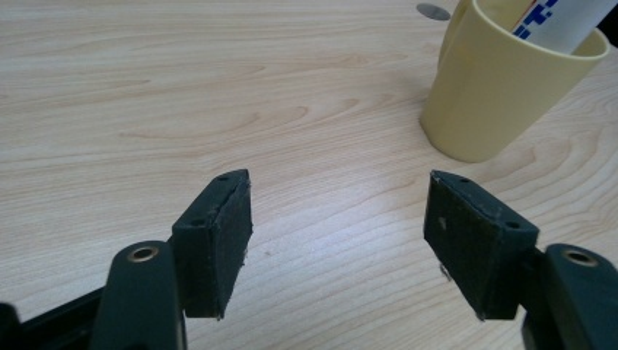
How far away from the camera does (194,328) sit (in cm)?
15.3

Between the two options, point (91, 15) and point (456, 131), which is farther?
point (91, 15)

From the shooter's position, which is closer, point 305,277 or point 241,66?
point 305,277

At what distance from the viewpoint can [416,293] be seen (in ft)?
0.597

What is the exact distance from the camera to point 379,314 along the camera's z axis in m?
0.172

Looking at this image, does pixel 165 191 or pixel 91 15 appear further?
pixel 91 15

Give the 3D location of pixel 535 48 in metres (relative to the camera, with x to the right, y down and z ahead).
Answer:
(0.126, -0.071, 0.175)

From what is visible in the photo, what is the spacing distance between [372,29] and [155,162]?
29.1cm

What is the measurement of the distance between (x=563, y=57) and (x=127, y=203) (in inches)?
10.33

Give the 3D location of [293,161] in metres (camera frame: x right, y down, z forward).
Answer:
(-0.011, -0.010, 0.228)

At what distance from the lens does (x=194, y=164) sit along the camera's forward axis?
0.213m

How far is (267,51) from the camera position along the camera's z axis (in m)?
0.309

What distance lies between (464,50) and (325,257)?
16.3 cm

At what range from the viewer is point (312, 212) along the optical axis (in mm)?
204

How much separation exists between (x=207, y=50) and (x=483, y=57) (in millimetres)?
230

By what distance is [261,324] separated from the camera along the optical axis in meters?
0.159

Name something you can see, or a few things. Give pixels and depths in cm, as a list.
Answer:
- cup (503, 80): 19.6 cm

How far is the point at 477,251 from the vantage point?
0.076 m
